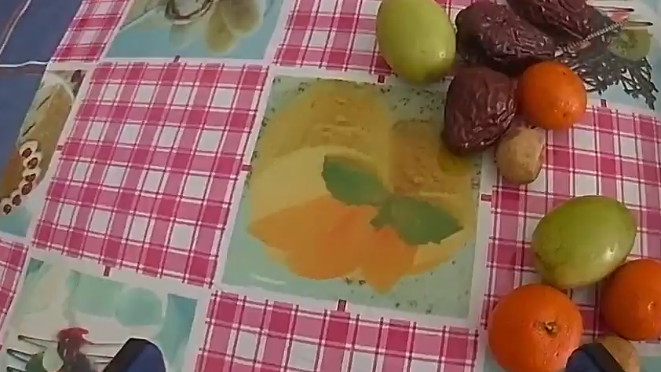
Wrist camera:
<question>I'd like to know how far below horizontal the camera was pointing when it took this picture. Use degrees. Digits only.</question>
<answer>67</answer>
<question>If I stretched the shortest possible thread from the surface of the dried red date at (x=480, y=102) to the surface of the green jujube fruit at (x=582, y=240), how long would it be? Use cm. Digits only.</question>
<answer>4.3</answer>
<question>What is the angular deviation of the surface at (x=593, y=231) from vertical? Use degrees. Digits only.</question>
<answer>87</answer>
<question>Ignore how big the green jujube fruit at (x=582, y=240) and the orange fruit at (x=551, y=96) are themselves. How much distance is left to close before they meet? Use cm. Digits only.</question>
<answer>4.1</answer>
